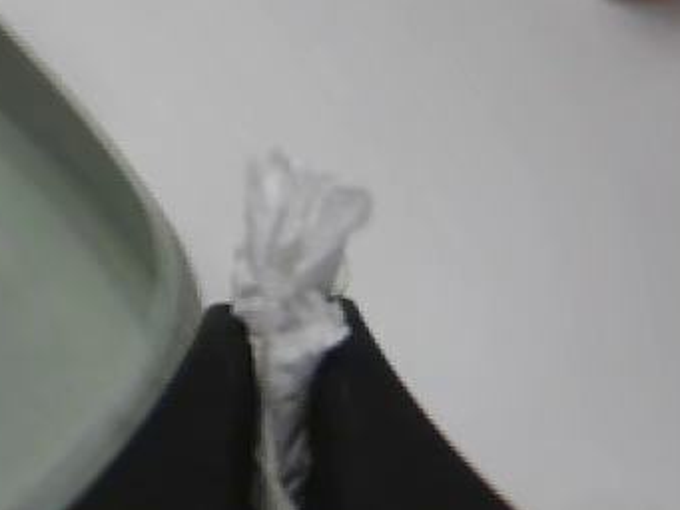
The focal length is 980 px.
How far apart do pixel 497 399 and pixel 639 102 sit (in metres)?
0.12

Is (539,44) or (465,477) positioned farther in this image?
(539,44)

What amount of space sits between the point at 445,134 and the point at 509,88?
0.03 meters

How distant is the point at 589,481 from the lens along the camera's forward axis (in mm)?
314

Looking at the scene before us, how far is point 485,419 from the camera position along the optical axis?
32.2 cm

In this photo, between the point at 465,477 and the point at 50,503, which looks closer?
the point at 465,477

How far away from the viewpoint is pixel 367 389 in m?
0.10

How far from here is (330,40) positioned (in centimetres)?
37.1

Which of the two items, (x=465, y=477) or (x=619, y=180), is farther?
(x=619, y=180)

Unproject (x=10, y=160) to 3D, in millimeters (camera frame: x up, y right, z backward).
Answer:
(35, -121, -353)

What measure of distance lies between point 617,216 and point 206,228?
143 mm

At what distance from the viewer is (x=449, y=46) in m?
0.37

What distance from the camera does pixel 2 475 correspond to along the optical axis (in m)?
0.31

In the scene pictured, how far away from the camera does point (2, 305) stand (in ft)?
1.09

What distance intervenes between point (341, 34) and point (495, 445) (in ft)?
0.53

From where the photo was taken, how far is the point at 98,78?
0.37 m

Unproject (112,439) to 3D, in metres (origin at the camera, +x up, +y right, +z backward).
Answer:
(-0.058, -0.072, -0.313)

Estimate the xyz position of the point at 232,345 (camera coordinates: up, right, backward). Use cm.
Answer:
(-1.0, -1.2, -10.6)

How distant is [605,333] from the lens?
1.084ft

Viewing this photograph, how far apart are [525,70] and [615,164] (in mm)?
48

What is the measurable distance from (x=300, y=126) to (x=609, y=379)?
0.453ft
